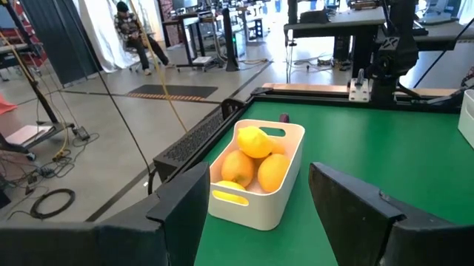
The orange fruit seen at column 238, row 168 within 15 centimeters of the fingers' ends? No.
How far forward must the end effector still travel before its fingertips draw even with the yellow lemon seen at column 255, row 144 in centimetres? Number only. 28.0
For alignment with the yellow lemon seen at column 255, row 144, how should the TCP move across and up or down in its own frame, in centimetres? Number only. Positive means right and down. 1.7, 9.8
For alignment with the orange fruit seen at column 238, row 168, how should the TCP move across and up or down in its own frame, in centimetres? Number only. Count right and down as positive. -1.3, 13.5
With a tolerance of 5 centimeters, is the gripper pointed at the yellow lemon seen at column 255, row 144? No.
